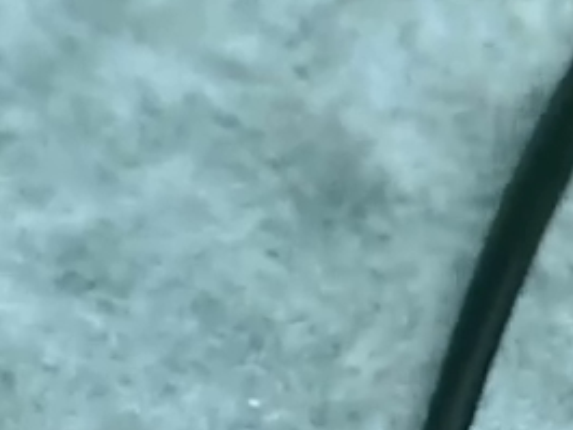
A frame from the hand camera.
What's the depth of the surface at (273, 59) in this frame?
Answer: Roughly 9.8cm
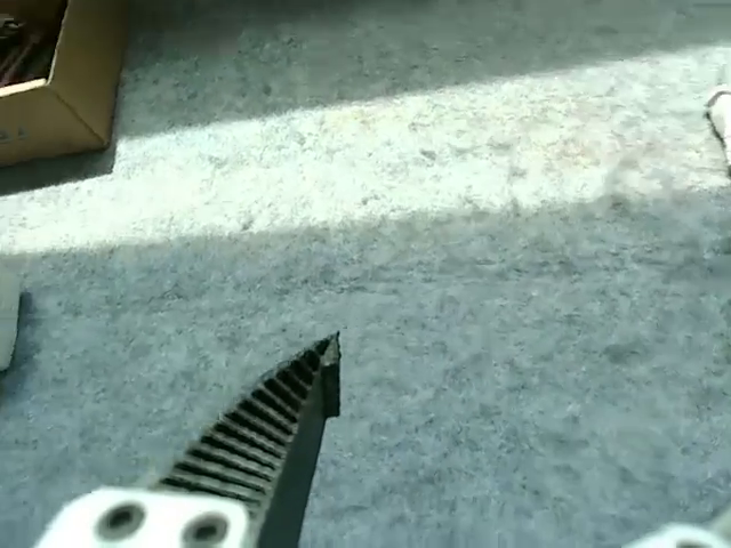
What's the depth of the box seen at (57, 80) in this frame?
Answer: Roughly 26.3cm
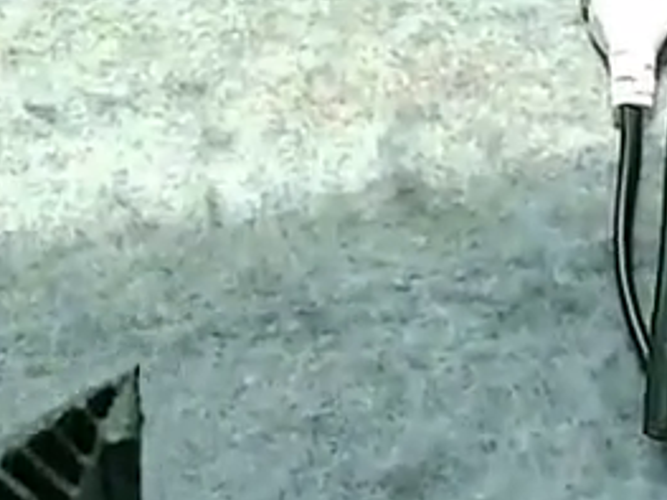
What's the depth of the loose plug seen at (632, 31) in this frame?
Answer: Roughly 27.9cm
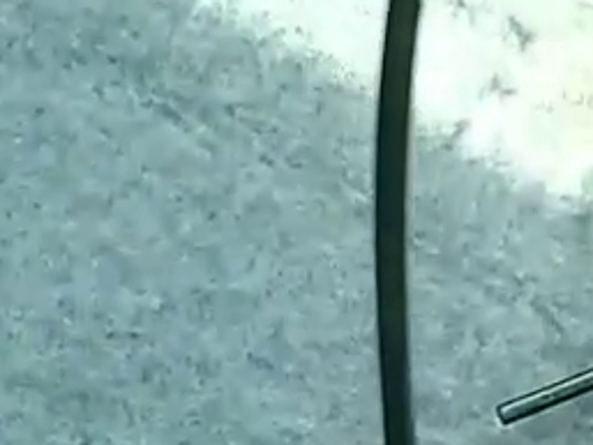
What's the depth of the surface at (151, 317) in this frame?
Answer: Roughly 29.5cm
